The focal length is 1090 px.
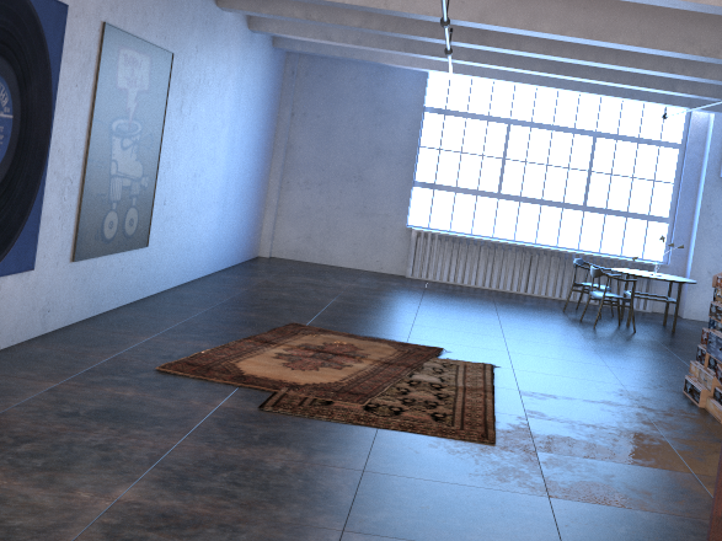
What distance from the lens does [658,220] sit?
61.6 feet

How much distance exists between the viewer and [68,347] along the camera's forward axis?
9.03 meters

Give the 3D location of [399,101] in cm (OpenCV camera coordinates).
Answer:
(66, -295, 1892)

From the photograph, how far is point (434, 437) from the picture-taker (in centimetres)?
753

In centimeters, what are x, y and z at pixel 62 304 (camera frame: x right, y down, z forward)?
(-258, 29, 979)

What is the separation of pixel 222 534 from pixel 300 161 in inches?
565

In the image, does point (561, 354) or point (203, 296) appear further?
point (203, 296)

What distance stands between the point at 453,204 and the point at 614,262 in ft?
9.87

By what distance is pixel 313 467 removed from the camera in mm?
6414

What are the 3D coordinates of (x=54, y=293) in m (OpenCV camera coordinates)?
(-2.58, 0.19, 9.56)

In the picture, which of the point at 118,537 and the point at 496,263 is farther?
the point at 496,263

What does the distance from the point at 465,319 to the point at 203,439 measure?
7.86m

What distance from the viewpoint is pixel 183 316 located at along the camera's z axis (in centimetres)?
1137

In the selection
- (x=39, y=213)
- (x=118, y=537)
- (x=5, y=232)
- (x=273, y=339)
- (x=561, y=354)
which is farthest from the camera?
(x=561, y=354)

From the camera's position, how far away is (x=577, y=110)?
738 inches

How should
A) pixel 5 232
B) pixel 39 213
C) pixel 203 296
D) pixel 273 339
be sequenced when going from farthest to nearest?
pixel 203 296, pixel 273 339, pixel 39 213, pixel 5 232

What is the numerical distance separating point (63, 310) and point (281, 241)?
9560mm

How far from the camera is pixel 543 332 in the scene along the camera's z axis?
45.7ft

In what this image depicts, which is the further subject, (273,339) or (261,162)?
(261,162)

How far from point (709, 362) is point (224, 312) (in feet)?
16.8

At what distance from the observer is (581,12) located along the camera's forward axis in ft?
37.2

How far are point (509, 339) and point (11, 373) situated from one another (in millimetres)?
6476

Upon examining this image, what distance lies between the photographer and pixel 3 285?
27.8 feet
